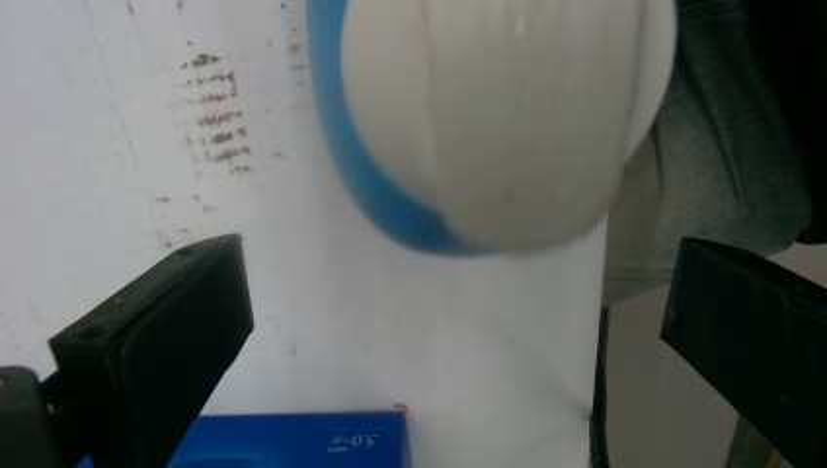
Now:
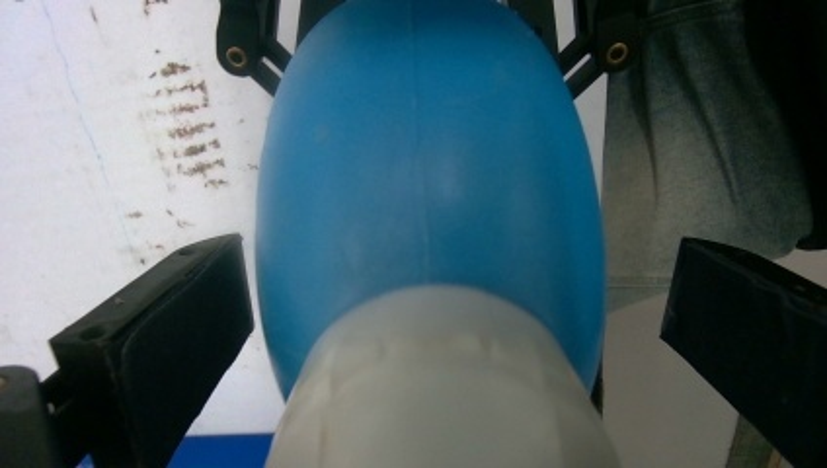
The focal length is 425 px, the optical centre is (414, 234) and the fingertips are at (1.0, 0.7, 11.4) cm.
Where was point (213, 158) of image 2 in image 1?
[239, 146]
